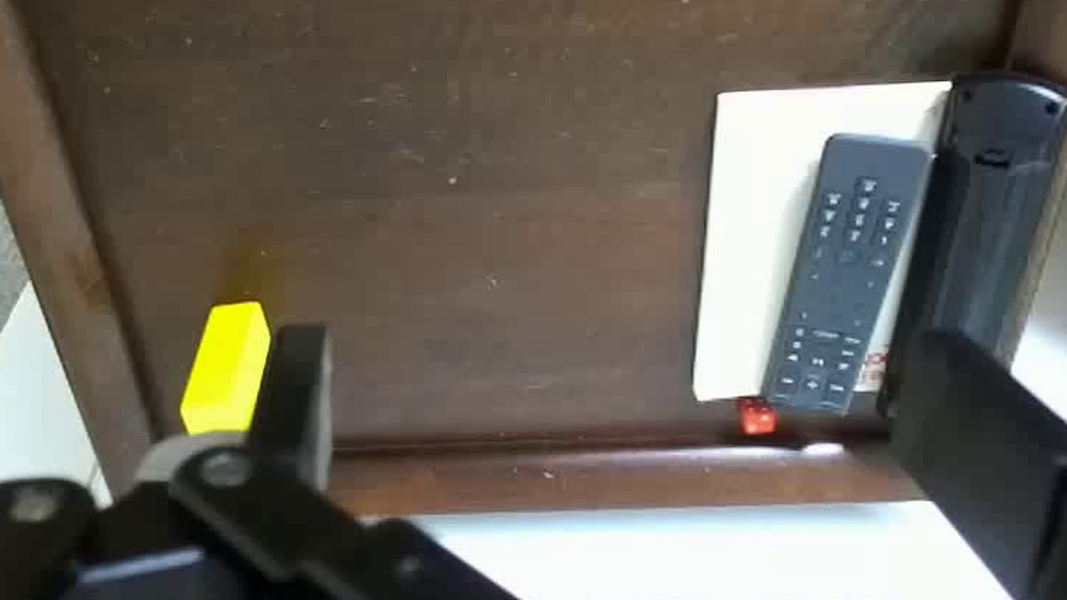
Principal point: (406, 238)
What is the camera-relative position of the black remote control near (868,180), in inches, with the axes x right, y up, z forward? -> 8.3, 1.0, 19.2
